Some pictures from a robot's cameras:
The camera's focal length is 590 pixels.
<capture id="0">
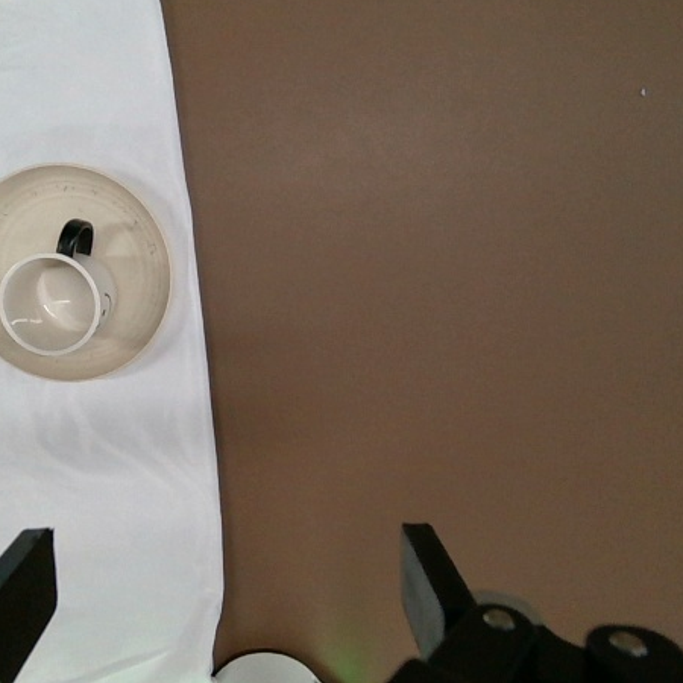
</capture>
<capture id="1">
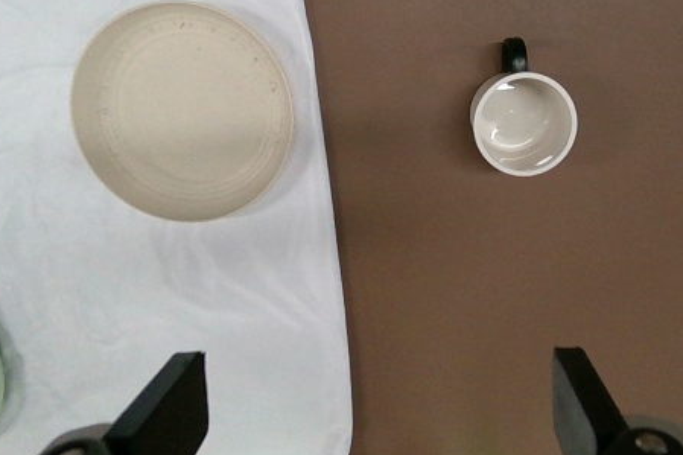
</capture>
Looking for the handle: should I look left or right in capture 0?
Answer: left
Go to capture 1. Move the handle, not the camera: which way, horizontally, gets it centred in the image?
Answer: left
